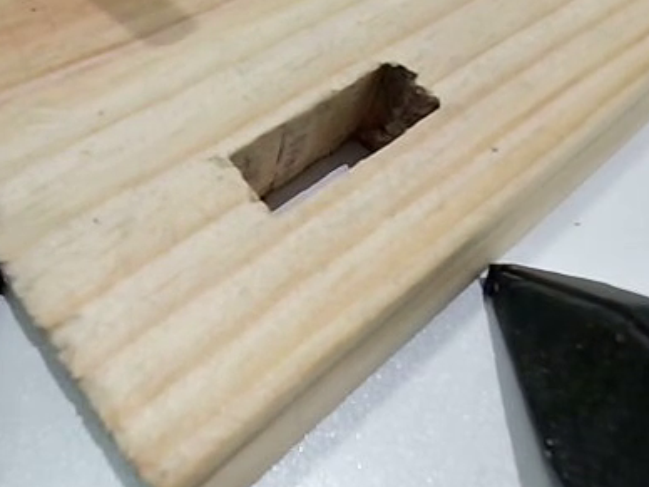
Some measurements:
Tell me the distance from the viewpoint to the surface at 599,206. about 0.124 metres
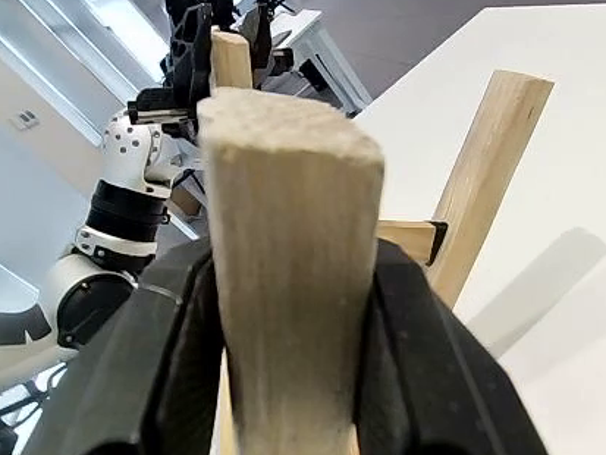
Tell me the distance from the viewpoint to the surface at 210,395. about 0.079 metres
